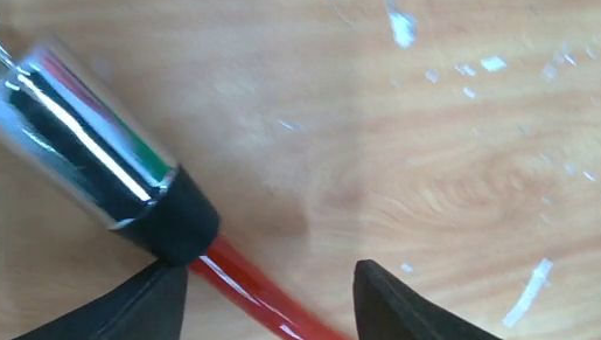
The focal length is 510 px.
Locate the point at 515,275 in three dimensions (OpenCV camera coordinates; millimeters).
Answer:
(92, 45, 220)

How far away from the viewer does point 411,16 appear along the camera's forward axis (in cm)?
16.4

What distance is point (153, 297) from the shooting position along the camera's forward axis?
11.8 cm

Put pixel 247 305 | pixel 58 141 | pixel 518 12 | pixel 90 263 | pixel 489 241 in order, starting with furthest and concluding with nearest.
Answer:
pixel 489 241
pixel 518 12
pixel 247 305
pixel 90 263
pixel 58 141

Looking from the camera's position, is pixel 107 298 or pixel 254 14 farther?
pixel 254 14

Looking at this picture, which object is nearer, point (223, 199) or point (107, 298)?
point (107, 298)

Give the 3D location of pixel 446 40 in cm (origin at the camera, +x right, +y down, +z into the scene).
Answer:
(4.7, -4.2, 17.2)

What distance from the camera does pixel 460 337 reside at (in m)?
0.091

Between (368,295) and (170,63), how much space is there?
8.0cm

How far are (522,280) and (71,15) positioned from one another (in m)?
0.202

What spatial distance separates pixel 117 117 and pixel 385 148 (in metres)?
0.093

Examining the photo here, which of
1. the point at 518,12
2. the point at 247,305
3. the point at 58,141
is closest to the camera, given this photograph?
the point at 58,141

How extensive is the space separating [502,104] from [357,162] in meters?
0.063

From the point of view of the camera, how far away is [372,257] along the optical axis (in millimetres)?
182

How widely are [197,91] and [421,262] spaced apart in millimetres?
108

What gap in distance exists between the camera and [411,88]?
0.171 m

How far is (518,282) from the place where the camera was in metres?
0.222

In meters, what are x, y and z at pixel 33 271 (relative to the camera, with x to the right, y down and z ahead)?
(-0.073, 0.028, 0.130)

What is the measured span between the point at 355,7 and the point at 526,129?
0.089 meters

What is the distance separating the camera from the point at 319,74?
0.154 m

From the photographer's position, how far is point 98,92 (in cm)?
11.0

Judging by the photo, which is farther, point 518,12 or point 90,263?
point 518,12

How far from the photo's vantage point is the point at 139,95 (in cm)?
13.2
